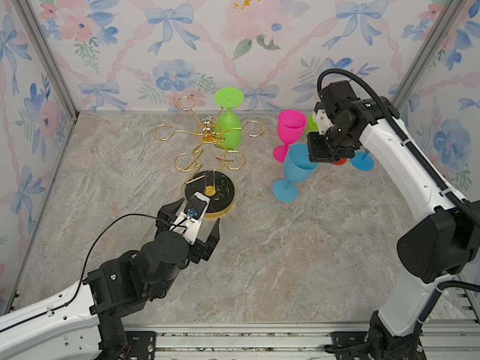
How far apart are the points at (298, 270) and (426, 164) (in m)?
0.476
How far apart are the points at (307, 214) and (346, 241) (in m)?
0.127
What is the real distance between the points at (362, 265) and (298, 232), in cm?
18.0
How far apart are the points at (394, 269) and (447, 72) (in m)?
0.591
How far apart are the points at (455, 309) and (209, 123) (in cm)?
75.8
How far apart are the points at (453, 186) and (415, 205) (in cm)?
58.1
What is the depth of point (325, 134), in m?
0.744
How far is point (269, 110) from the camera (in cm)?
126.9
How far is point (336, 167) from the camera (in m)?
1.081
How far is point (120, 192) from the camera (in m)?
1.027
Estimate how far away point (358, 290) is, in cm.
84.5
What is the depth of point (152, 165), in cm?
108.8
